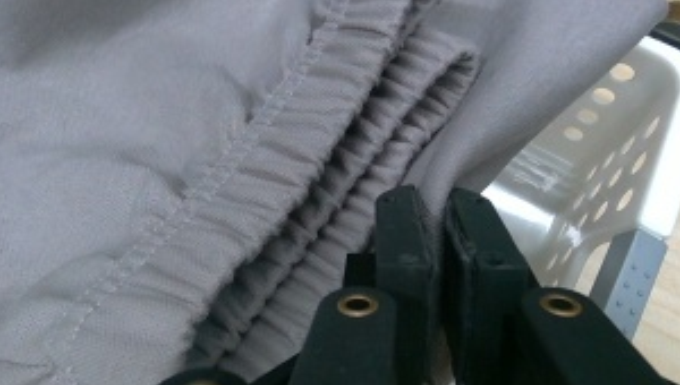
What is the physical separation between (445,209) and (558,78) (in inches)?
1.38

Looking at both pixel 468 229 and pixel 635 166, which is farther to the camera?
pixel 635 166

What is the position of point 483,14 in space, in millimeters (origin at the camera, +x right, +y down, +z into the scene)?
(36, -44, 120)

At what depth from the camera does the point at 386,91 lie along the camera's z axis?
0.115m

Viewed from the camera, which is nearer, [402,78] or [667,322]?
[402,78]

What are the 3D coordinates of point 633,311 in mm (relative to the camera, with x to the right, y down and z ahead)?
(83, 34, 132)

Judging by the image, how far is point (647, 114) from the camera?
0.573 feet

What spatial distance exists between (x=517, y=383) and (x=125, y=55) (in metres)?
0.151

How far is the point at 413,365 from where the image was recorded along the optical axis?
75 mm

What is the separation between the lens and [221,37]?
0.163 meters

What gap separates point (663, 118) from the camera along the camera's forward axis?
0.161 meters

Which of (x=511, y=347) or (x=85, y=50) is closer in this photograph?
(x=511, y=347)

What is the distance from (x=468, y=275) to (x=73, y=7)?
0.482ft

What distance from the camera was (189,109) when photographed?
0.520ft

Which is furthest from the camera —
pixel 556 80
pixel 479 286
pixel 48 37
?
pixel 48 37

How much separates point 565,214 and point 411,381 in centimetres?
17.4

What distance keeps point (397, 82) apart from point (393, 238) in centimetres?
4.8

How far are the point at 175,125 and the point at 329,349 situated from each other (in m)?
0.116

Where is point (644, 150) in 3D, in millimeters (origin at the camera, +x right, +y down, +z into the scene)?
(107, -15, 164)

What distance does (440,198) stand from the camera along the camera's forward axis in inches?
3.85

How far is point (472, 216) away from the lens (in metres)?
0.088

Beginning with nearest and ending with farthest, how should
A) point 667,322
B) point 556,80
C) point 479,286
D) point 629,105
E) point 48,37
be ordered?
point 479,286 < point 556,80 < point 48,37 < point 629,105 < point 667,322

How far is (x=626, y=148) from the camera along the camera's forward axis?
0.603 feet
